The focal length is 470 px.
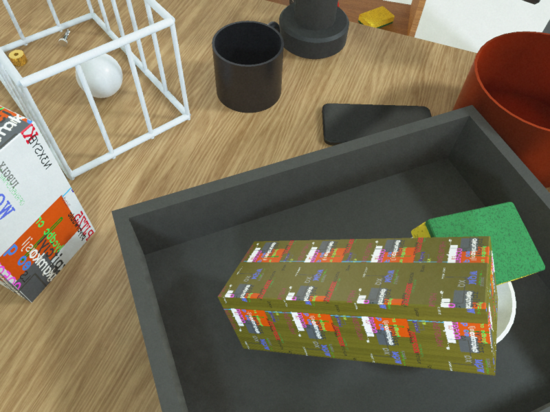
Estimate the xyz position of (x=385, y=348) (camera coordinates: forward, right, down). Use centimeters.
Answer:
(34.2, 8.0, 10.4)

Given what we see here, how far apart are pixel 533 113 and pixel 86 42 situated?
0.628 metres

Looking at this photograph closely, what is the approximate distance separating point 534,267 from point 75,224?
43.4 centimetres

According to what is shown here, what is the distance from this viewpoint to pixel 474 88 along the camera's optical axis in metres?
0.528

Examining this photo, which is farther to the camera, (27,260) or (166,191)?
(166,191)

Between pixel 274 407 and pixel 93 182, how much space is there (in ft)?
1.049

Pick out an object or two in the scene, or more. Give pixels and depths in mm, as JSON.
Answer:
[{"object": "box", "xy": [370, 301], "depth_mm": 323}, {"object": "ball", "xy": [102, 75], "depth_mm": 579}, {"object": "mug", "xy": [249, 79], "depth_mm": 568}, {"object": "phone", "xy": [366, 119], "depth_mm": 602}]

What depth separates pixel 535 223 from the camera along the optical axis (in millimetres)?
474

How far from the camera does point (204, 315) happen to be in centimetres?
45.6

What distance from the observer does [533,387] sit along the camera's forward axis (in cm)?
42.8

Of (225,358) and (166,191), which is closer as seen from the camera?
(225,358)

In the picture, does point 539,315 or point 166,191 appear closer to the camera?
point 539,315

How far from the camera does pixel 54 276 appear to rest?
18.72 inches

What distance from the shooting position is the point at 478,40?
219.6cm

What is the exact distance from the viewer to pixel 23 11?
0.719 m

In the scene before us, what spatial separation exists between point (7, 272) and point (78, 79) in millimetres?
276

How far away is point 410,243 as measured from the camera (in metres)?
0.362

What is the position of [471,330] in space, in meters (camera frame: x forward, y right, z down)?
(0.301, 0.126, 0.080)
